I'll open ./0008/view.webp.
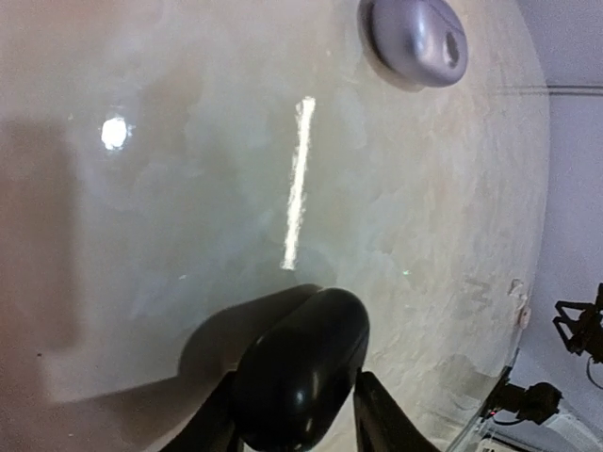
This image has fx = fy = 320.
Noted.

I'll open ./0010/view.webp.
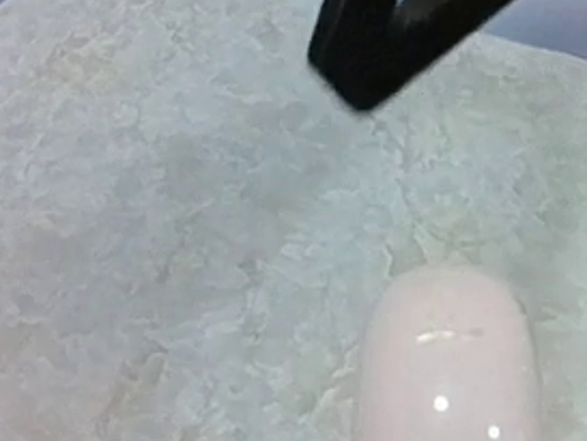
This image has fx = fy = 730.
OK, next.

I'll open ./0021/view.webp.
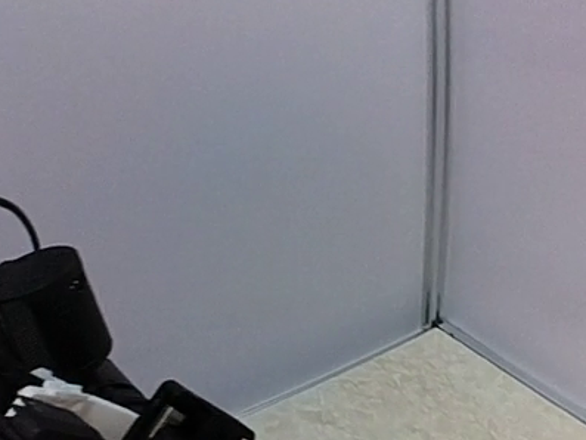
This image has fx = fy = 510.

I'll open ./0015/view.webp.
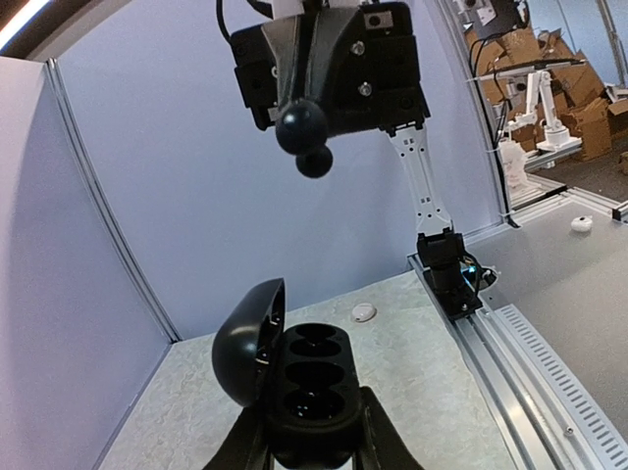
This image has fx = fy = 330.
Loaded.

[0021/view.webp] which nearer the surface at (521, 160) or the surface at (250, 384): surface at (521, 160)
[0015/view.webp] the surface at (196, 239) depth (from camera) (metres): 0.854
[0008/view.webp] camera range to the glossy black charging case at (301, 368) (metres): 0.072
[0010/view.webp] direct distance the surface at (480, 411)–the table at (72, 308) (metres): 0.434
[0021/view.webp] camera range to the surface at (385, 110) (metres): 0.743
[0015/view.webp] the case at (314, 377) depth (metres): 0.090
